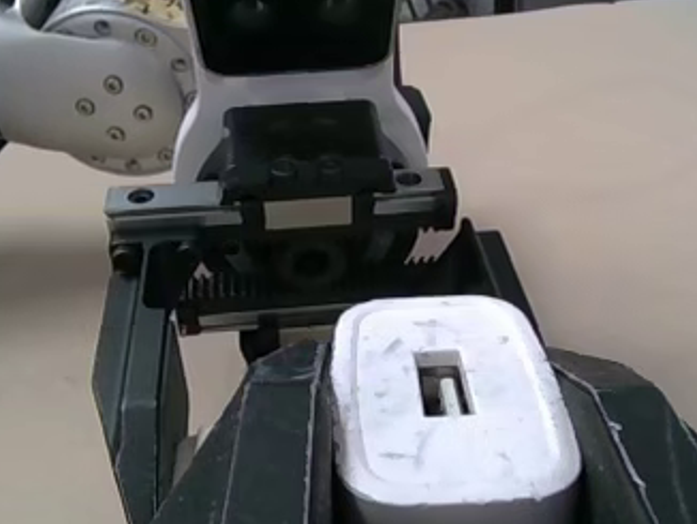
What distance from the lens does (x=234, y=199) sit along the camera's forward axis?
17.1 centimetres

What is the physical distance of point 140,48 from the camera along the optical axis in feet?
0.876

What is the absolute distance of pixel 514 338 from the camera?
8.8 cm

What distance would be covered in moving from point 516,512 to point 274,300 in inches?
4.84

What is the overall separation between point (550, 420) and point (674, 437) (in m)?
0.011

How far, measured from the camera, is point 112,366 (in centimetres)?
16.6

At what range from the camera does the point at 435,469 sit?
0.072 meters

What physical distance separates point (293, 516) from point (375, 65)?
13.5cm

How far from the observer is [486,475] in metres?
0.071

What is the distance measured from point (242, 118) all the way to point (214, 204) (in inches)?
0.84

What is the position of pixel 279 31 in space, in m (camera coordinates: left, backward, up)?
(0.014, -0.171, 0.046)

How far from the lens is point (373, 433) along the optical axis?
0.249 ft

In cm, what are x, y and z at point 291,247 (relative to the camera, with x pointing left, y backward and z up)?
(1.2, -17.9, 0.3)

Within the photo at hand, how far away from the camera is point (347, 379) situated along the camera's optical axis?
83 millimetres

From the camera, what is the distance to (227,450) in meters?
0.069

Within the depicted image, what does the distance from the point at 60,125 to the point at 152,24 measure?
0.155 ft

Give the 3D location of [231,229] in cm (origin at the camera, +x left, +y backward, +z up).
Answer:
(2.4, -17.5, 0.7)
